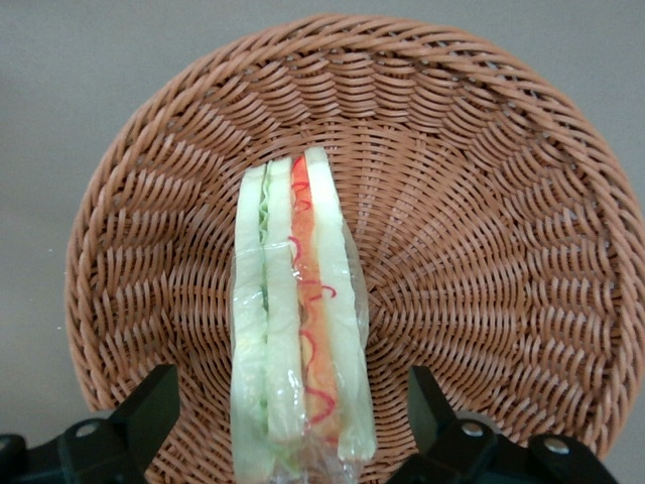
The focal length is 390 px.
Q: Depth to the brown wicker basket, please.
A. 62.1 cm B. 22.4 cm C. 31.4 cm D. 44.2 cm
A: B
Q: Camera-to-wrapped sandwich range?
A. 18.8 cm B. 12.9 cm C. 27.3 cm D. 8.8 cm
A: B
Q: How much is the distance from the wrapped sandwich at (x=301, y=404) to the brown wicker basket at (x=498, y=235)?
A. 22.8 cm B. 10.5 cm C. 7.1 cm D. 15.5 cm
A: D
